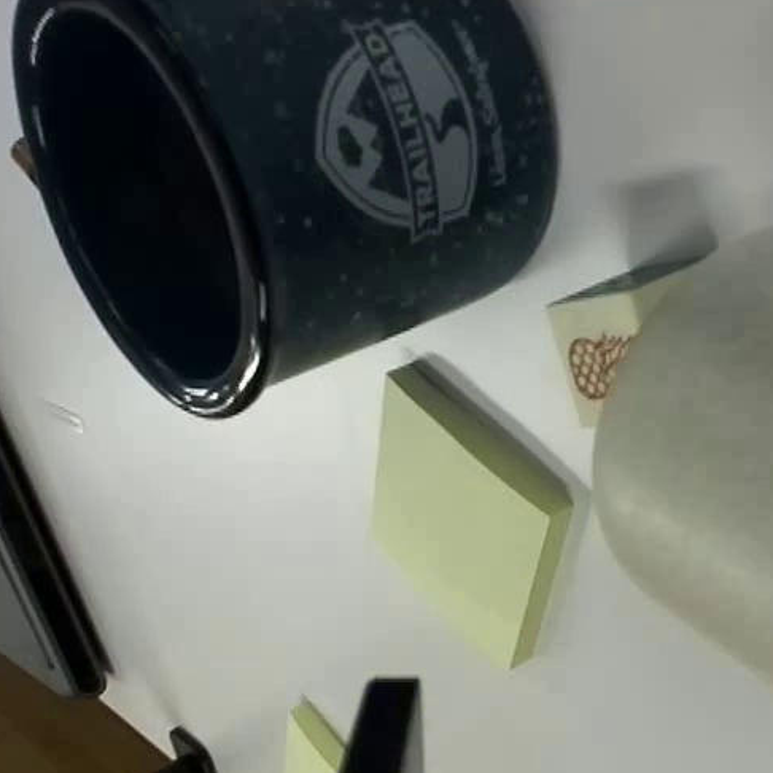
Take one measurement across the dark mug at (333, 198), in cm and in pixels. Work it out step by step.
Real size ≈ 13.3 cm
Edge pixels: (43, 198), (554, 198)
Apparent size = 554 - 43 = 511 px
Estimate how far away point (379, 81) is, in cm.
25.5
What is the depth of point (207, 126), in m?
0.234
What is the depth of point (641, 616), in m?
0.349
